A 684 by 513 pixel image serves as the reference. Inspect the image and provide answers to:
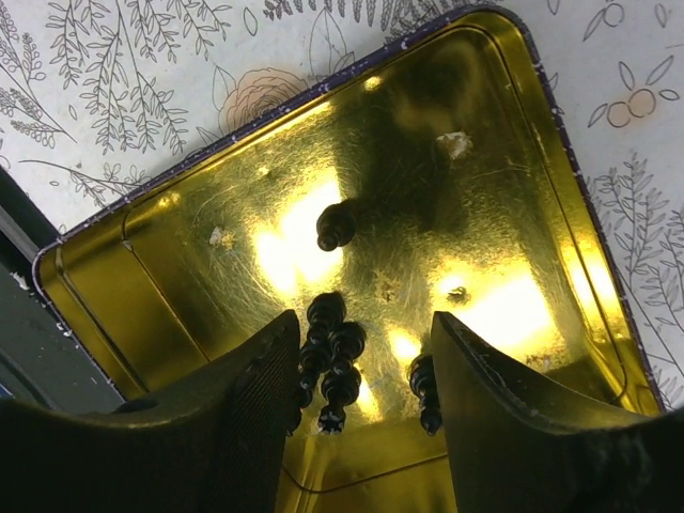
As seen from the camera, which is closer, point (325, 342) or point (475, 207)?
point (475, 207)

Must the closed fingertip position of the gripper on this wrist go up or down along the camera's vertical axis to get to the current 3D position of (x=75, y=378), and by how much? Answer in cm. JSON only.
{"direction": "down", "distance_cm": 4.4}

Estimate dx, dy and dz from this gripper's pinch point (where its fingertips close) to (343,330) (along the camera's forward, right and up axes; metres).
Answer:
(0.050, -0.007, -0.012)

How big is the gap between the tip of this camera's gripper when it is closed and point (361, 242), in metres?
0.047

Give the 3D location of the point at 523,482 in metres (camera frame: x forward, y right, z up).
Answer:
(0.059, 0.024, -0.030)

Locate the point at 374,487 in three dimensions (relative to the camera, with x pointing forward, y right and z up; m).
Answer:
(0.228, 0.016, -0.115)

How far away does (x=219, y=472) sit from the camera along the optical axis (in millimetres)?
69

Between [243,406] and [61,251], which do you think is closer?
[243,406]

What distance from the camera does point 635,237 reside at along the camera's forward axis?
0.568 feet

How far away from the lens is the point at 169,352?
0.201 meters

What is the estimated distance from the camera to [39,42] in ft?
0.610

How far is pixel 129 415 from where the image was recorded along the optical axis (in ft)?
0.216

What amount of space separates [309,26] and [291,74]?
18 mm

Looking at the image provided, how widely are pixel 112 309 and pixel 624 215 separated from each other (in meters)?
0.200

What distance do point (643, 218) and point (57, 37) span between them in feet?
0.776

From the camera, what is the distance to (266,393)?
9.8cm

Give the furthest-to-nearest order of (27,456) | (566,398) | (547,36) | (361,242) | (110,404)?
(110,404)
(361,242)
(547,36)
(566,398)
(27,456)

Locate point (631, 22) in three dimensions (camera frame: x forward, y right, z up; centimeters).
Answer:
(14.9, 9.7, 7.8)

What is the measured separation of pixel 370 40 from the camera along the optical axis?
16.5 cm

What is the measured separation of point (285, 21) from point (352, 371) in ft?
0.476

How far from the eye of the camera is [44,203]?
0.694 feet

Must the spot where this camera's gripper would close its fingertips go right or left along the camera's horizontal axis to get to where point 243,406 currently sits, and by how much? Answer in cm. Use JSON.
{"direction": "left", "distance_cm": 2.5}

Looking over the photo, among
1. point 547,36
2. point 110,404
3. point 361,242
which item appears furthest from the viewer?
point 110,404

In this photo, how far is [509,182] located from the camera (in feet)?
0.557

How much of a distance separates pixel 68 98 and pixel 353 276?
13.6 cm

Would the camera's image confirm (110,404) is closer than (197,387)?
No

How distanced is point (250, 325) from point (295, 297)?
0.087ft
